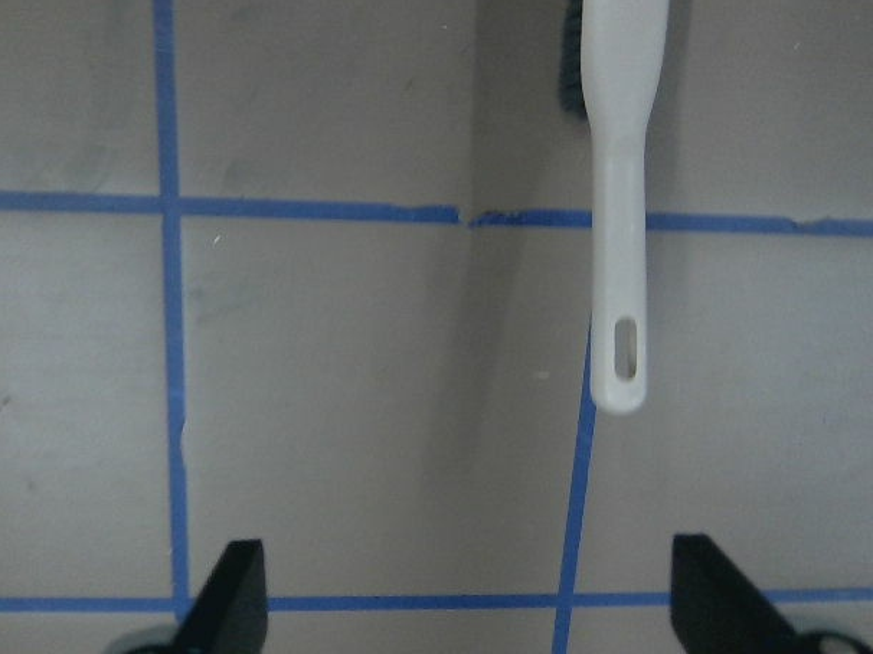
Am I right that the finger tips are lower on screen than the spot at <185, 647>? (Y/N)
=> N
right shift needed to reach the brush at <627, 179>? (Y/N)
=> Y
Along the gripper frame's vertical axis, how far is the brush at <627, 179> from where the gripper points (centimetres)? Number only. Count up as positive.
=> 10.1
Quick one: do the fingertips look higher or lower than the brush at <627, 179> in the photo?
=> lower
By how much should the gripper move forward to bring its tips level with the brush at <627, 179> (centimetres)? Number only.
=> 14.9
